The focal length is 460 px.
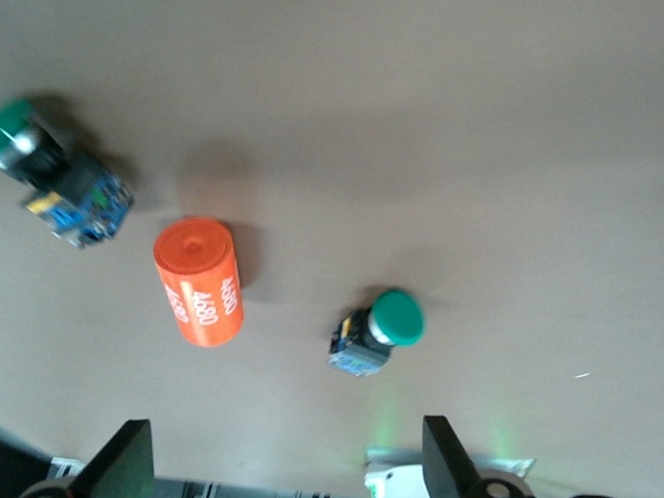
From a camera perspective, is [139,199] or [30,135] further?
[139,199]

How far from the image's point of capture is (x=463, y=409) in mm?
436

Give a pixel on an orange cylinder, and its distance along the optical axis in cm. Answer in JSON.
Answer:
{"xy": [198, 282], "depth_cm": 25.5}

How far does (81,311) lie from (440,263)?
0.971 ft

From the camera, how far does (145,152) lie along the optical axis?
244mm

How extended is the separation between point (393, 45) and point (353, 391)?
328 mm

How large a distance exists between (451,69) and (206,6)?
0.337ft

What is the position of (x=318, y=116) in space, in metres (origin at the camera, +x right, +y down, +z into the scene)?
(-0.007, -0.062, 0.216)

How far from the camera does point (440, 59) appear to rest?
7.49 inches

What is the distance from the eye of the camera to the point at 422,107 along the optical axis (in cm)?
20.7

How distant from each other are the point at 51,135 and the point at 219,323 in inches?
5.55

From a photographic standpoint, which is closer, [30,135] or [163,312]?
[30,135]

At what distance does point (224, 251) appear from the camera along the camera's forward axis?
26.0cm

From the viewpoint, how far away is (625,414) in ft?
1.332

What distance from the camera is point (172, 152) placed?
242 millimetres

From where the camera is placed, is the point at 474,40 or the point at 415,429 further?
the point at 415,429

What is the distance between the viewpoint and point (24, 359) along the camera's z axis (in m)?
0.467

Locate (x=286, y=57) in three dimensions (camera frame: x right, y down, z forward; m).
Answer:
(-0.020, -0.082, 0.196)
